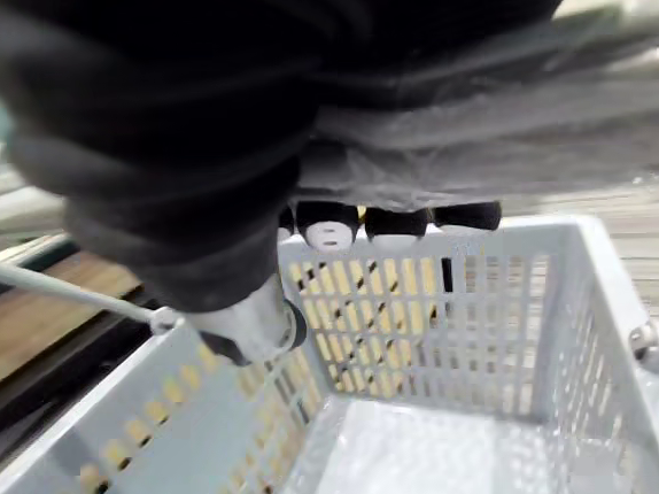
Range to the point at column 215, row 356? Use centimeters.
26.7 cm.
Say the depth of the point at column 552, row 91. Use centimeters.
6.1 cm.
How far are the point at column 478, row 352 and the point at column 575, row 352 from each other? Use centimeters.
9.8 cm.
